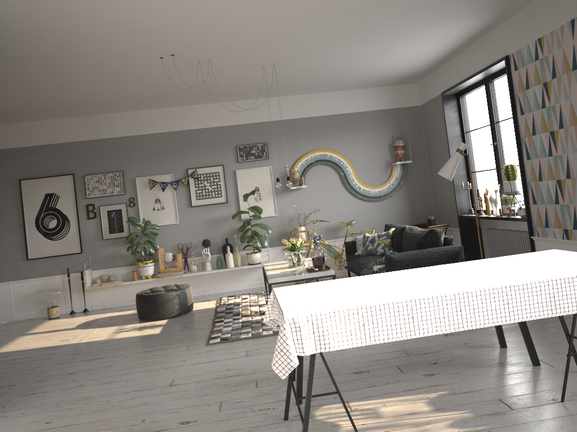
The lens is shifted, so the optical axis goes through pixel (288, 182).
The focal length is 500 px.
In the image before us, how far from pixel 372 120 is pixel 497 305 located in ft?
20.0

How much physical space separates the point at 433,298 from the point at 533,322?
2.55 meters

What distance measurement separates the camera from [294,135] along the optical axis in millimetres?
8089

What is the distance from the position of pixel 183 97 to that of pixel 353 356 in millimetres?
4693

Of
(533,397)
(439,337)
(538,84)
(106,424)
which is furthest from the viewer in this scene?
(538,84)

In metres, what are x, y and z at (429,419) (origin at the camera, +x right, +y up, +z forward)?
(0.79, -1.33, 2.78)

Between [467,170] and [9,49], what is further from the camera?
[467,170]

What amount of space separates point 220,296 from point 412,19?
4738 millimetres

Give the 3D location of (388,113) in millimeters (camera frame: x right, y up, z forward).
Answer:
(1655, 1138, 8251)

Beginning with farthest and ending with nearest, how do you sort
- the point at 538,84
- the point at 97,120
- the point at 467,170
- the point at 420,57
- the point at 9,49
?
1. the point at 97,120
2. the point at 467,170
3. the point at 420,57
4. the point at 538,84
5. the point at 9,49

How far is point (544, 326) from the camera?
418cm

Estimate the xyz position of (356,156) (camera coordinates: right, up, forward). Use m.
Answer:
(1.12, 0.43, 8.17)

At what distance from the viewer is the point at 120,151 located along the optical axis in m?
7.82

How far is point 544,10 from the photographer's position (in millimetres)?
4866

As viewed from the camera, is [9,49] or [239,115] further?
[239,115]

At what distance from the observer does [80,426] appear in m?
3.26

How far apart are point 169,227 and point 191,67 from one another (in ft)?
9.72

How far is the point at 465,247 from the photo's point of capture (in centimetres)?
725

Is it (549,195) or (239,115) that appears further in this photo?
(239,115)

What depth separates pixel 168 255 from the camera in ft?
24.8

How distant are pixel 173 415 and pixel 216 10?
317 cm

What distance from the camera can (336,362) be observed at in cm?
391

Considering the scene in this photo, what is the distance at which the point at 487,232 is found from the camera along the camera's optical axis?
273 inches
